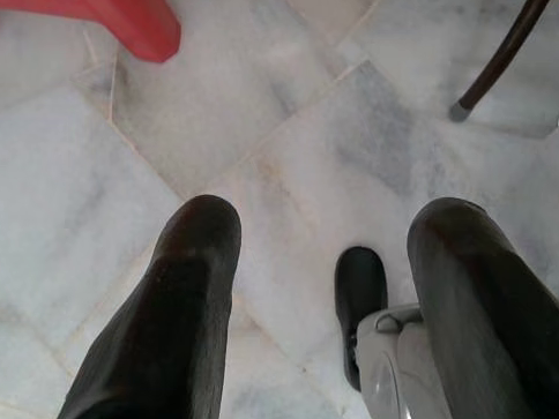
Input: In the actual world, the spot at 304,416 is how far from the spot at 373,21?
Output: 56.7cm
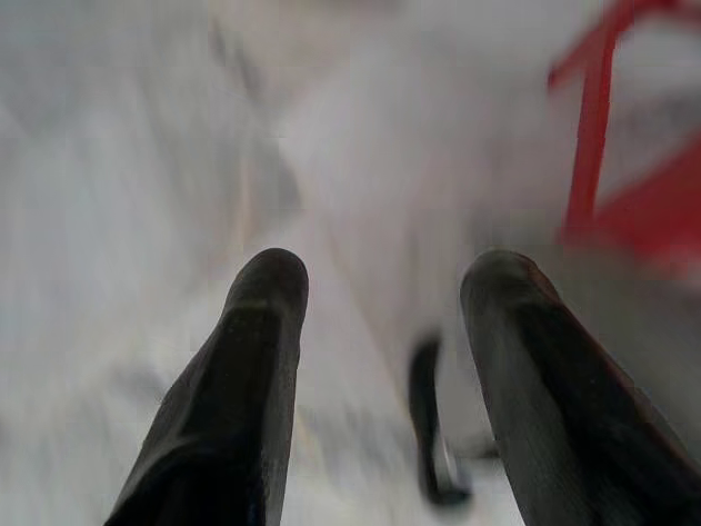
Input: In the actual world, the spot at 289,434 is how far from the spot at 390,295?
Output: 47.6cm
